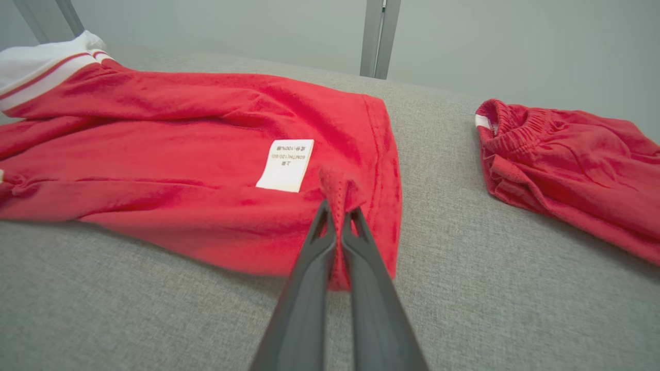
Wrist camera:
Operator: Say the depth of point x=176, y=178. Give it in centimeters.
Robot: 17.0 centimeters, roughly.
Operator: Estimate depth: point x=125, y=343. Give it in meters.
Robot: Around 0.121 meters.
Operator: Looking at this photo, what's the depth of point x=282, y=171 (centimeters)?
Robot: The depth is 17.9 centimeters.
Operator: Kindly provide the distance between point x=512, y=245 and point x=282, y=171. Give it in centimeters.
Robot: Best guess: 15.9 centimeters.
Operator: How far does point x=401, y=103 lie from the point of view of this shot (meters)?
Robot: Close to 0.281 meters.
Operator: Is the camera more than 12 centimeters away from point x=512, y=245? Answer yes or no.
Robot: yes
